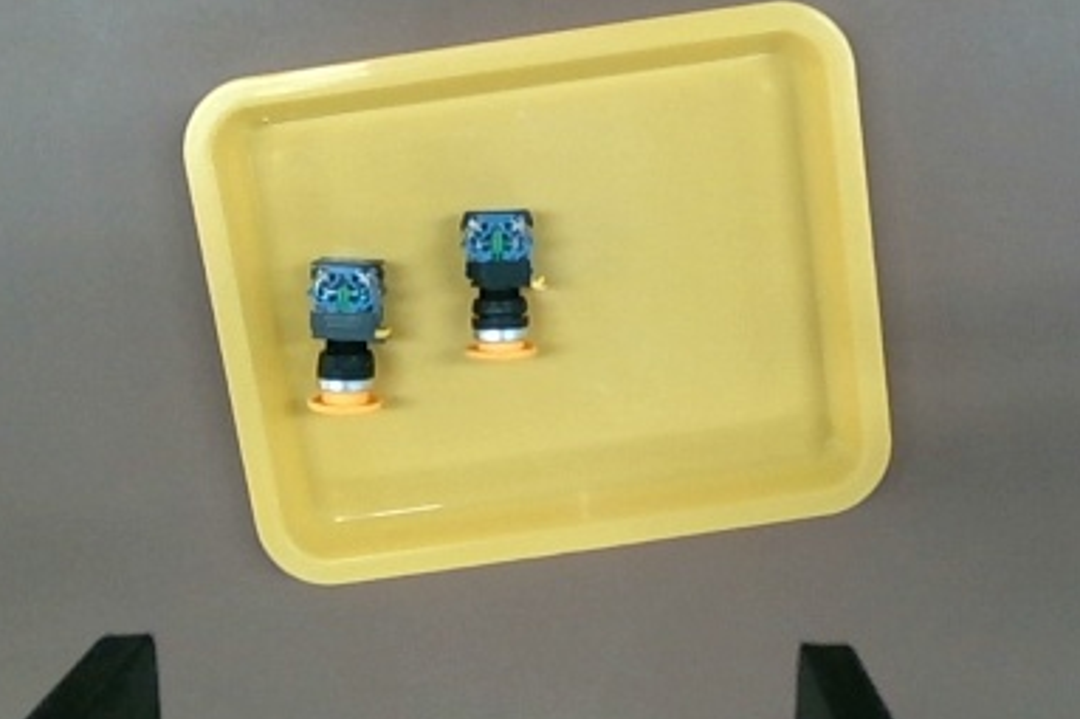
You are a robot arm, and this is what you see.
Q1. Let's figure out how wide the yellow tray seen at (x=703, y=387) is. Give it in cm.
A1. 33.5cm

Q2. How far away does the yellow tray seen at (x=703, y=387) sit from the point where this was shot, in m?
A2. 0.589m

